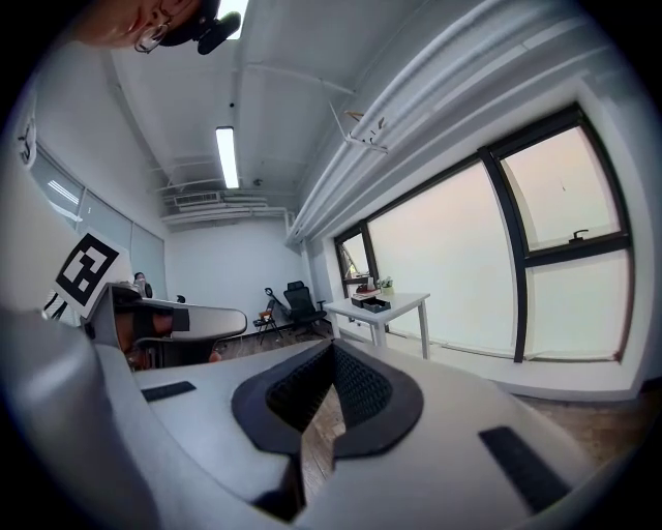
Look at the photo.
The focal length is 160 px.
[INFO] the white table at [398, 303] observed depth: 45 in
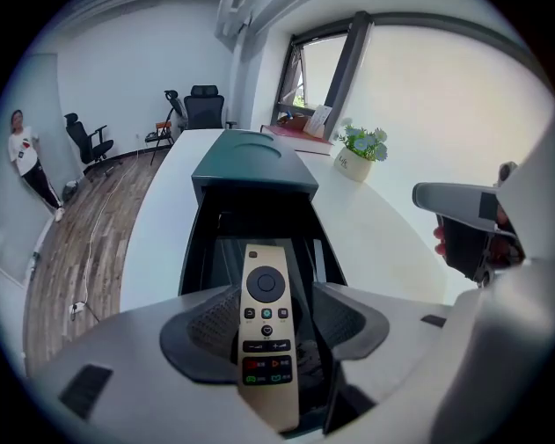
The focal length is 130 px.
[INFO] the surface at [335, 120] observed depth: 30 in
